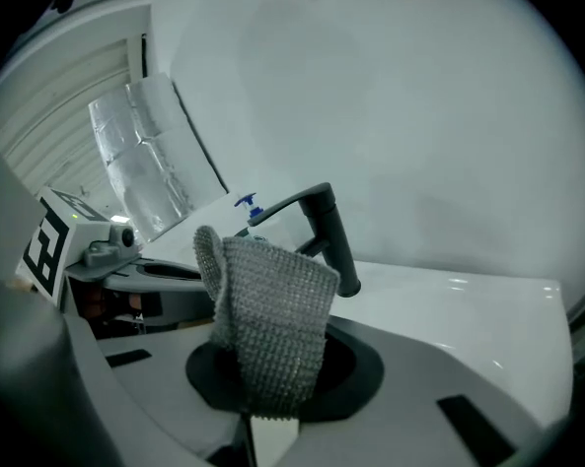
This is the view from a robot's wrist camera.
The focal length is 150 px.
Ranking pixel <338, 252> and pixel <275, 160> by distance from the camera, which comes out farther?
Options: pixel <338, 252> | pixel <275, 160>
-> pixel <275, 160>
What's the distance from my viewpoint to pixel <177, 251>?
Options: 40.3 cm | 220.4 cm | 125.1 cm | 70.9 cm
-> 40.3 cm
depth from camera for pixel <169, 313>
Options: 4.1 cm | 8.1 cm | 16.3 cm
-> 8.1 cm
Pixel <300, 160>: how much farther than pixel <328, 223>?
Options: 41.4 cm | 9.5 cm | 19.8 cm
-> 9.5 cm
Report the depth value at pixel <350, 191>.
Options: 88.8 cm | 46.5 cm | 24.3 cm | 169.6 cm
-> 24.3 cm
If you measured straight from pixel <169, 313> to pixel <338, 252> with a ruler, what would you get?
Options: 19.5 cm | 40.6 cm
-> 19.5 cm
